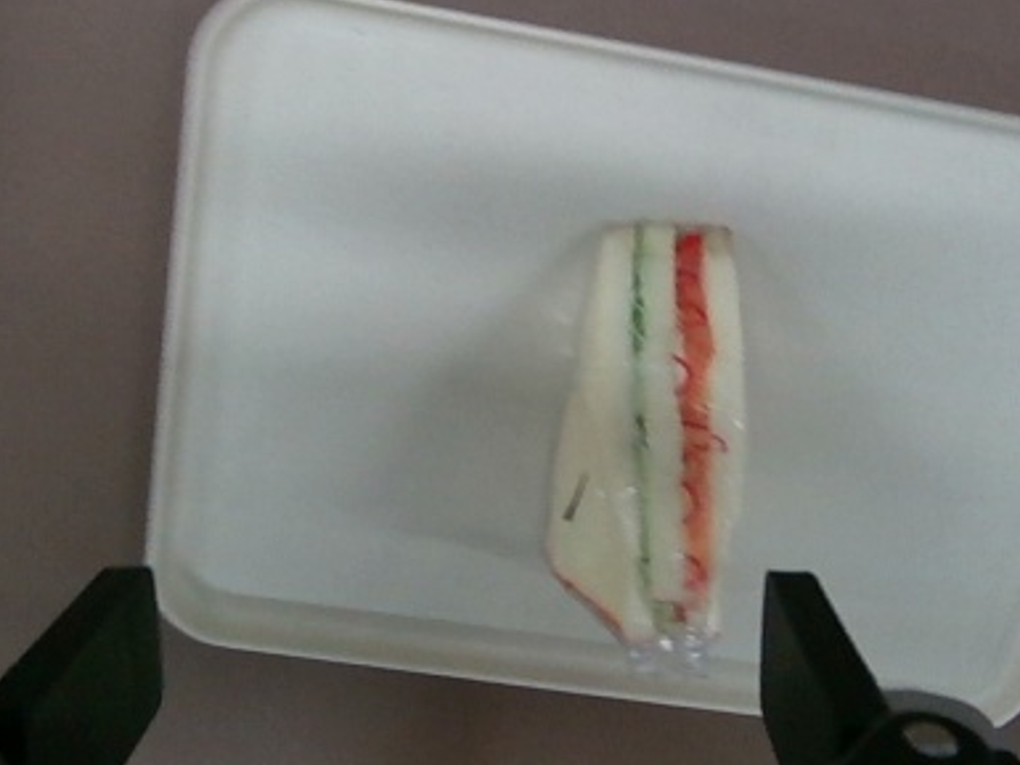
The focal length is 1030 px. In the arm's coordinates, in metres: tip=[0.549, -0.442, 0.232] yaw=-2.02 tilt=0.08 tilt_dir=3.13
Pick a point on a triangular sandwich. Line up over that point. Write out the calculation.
Triangular sandwich: pixel (658, 419)
Going straight down, the gripper lands at: (486, 248)
Error right in the image ≈ 0.057 m
Error up in the image ≈ -0.048 m
Image right, in the arm's axes = (cos(yaw), sin(yaw)) = (cos(-2.02), sin(-2.02)) = (-0.434, -0.901)
Image up, in the arm's axes = (-sin(yaw), cos(yaw)) = (0.901, -0.434)
Move = error right × image right + error up × image up = 0.057 × (-0.434, -0.901) + (-0.048) × (0.901, -0.434) = (-0.068, -0.031) m
Target = tip + move = (0.549, -0.442) + (-0.068, -0.031) = (0.481, -0.473) m
Distance to move = √((-0.068)² + (-0.031)²) = 0.075 m
Lined up before the move (within 0.02 m)? 0.075 ≥ 0.02, so no
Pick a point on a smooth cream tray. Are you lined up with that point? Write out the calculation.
Smooth cream tray: pixel (353, 295)
Going straight down, the gripper lands at: (486, 248)
Error right in the image ≈ -0.051 m
Error up in the image ≈ -0.017 m
Image right, in the arm's axes = (cos(yaw), sin(yaw)) = (cos(-2.02), sin(-2.02)) = (-0.434, -0.901)
Image up, in the arm's axes = (-sin(yaw), cos(yaw)) = (0.901, -0.434)
Move = error right × image right + error up × image up = -0.051 × (-0.434, -0.901) + (-0.017) × (0.901, -0.434) = (0.007, 0.053) m
Target = tip + move = (0.549, -0.442) + (0.007, 0.053) = (0.556, -0.389) m
Distance to move = √(0.007² + 0.053²) = 0.053 m
Lined up (within 0.02 m)? 0.053 ≥ 0.02, so no
